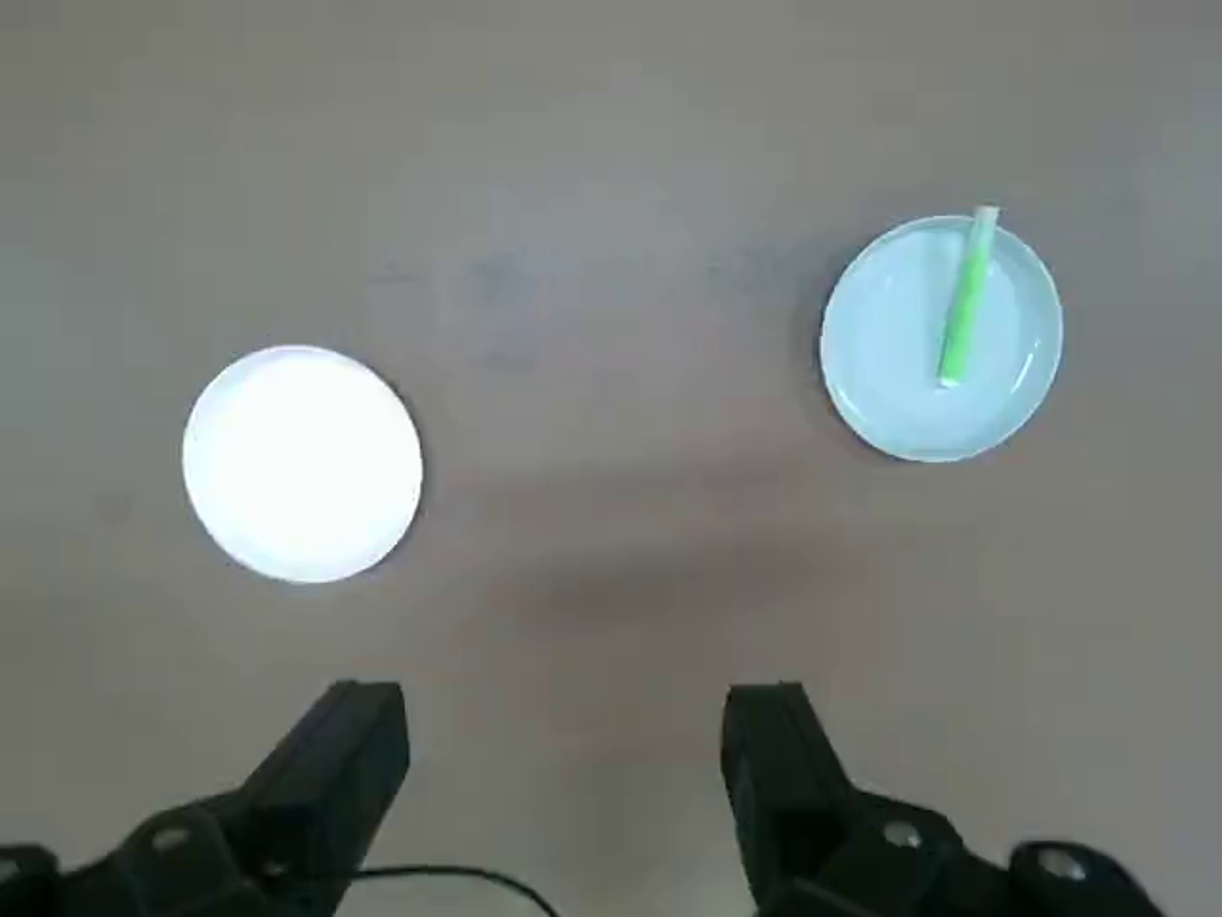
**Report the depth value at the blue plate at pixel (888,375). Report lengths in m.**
Depth: 0.570 metres.

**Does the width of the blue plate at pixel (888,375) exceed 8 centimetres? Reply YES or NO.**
YES

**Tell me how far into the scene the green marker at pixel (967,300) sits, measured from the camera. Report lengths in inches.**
21.7 inches.

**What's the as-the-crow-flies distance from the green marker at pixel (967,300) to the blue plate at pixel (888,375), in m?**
Estimated: 0.077 metres.

